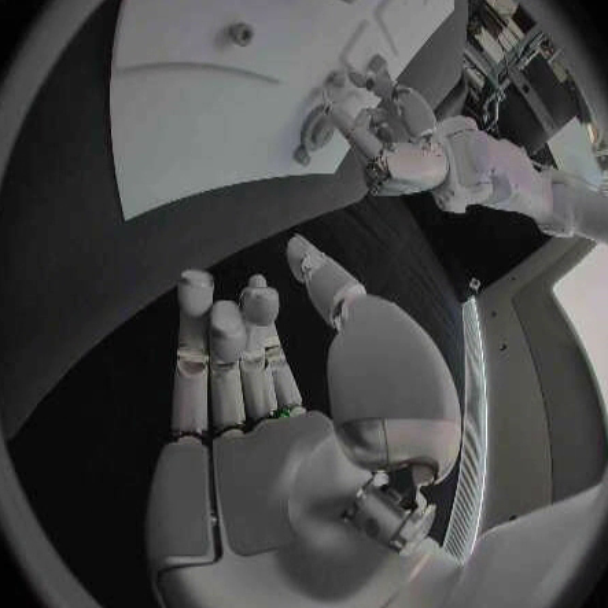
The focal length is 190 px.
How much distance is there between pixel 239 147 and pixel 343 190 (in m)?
0.44

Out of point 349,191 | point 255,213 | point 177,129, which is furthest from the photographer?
point 349,191

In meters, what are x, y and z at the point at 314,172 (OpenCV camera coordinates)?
(0.021, -0.202, 0.320)

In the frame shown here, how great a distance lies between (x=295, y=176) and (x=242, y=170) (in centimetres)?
14.1

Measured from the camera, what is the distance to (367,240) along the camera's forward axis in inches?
66.97

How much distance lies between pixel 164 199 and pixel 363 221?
1915 mm

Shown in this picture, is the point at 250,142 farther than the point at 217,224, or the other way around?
the point at 217,224

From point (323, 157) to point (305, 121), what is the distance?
0.10m

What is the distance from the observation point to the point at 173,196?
15.1 centimetres

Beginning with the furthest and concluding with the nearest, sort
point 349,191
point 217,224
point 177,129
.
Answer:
1. point 349,191
2. point 217,224
3. point 177,129

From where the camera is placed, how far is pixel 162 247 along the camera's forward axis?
0.19 m

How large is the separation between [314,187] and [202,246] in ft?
0.88

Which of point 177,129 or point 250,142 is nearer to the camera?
point 177,129

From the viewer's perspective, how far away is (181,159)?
0.13m

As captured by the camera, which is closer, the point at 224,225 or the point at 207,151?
the point at 207,151

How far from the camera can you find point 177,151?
121 millimetres

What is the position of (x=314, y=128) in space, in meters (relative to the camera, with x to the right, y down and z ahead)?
(0.015, -0.193, 0.210)

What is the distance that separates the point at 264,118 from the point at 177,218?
0.453ft

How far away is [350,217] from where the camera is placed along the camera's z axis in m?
1.70

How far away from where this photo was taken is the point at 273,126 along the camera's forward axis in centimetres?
17.7

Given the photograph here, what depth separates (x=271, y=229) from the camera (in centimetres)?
38.7

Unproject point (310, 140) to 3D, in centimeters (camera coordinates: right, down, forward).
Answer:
(0.9, -18.4, 22.1)

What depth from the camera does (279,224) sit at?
0.41 meters
